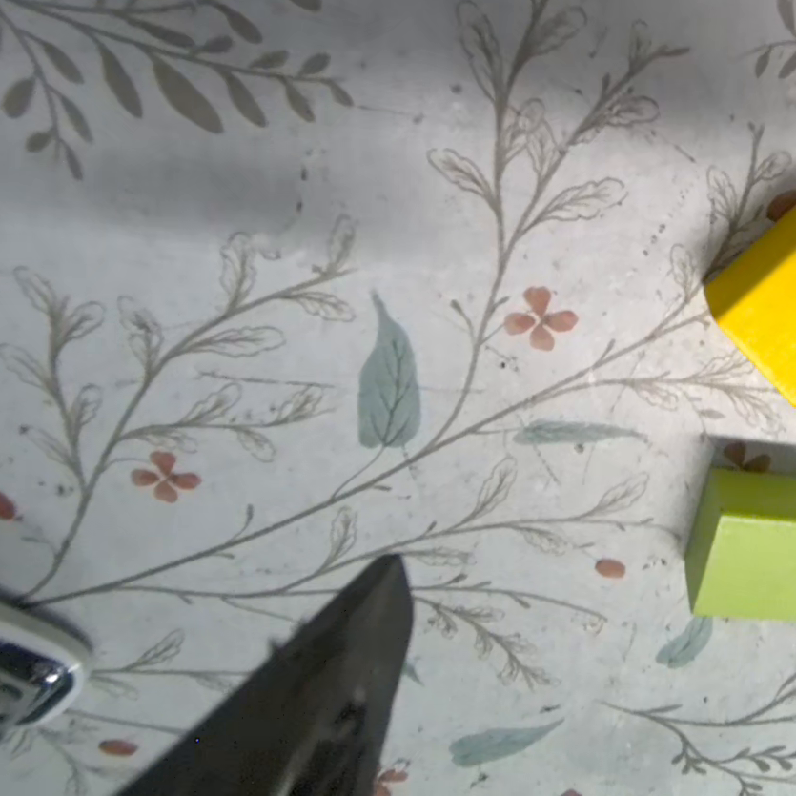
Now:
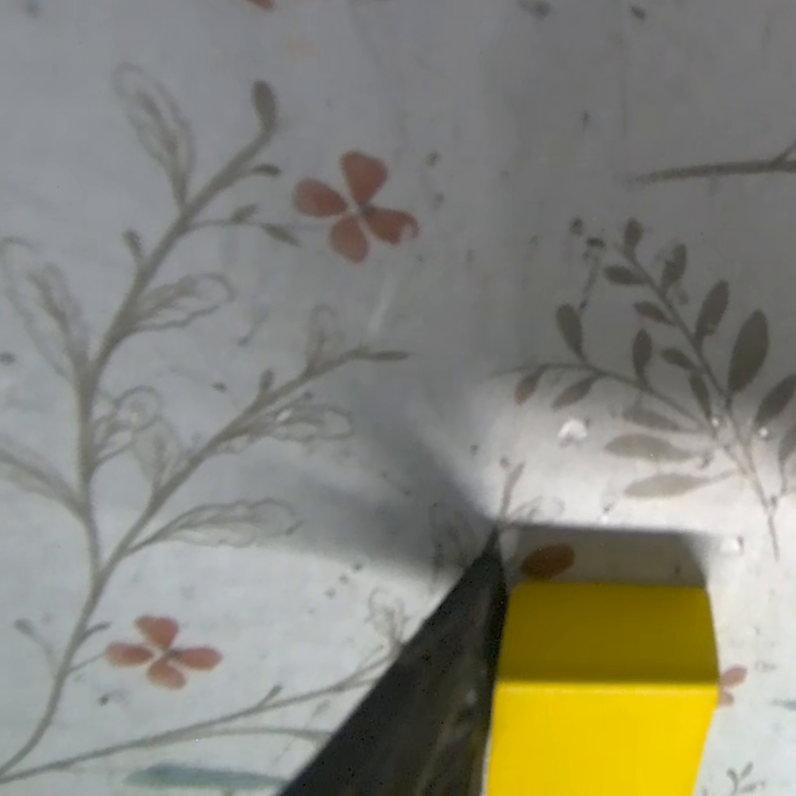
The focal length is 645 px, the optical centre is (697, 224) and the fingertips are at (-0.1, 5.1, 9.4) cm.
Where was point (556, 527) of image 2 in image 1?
[786, 177]
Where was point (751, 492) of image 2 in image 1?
out of view
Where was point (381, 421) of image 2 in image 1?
[674, 104]
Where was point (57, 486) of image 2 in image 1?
[481, 185]
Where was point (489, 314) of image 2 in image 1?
[737, 10]
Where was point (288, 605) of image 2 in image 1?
[619, 267]
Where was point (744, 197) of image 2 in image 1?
out of view
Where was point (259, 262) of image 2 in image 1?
out of view
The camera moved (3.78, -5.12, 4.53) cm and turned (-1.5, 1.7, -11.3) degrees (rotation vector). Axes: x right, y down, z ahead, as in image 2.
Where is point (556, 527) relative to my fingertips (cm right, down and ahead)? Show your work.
Match in image 1: (786, 177)
Lens distortion: small
Without the rotation = (786, 177) rotated by (1.5, -1.7, 11.3) degrees = (776, 177)
Disparity in y = 177 − 527 = -350 px
Pixels from centre = 177 − 224 = -47 px
Depth = (focal length × move down − pixels from centre × move ahead) / disparity = (645 × (-5.12) − (-47) × 4.53) / (-350) = (-3302.4 − (-212.91)) / (-350) = -3089.49 / (-350) = 8.8 cm
Right of the camera ≈ -1.9 cm
Down from the camera ≈ 3.9 cm
From the fingertips = (right, down, depth) − fingertips = (-1.9, 3.9, 8.8) − (-0.1, 5.1, 9.4) = (-1.8, -1.2, -0.6) cm
Between the fingers? maybe
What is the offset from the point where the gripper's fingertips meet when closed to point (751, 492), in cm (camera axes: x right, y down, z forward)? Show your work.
Match in image 1: out of view, so can't triangulate
Estimated depth ≈ 9.6 cm
Right of the camera ≈ 0.8 cm
Down from the camera ≈ 3.7 cm
From the fingertips = (right, down, depth) − fingertips = (0.8, 3.7, 9.6) − (-0.1, 5.1, 9.4) = (0.9, -1.4, 0.2) cm
Between the fingers? maybe
